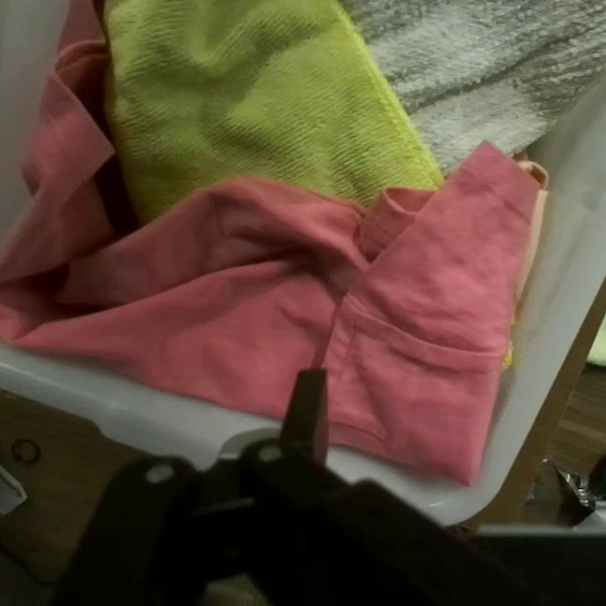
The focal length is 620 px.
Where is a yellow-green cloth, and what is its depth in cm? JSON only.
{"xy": [258, 110], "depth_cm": 24.5}
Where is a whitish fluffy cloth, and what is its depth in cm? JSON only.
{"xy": [511, 67], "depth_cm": 25.4}
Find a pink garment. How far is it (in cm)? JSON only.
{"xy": [233, 328], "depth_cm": 27.1}
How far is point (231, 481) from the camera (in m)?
0.11
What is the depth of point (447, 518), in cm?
26.7
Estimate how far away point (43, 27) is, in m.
0.27
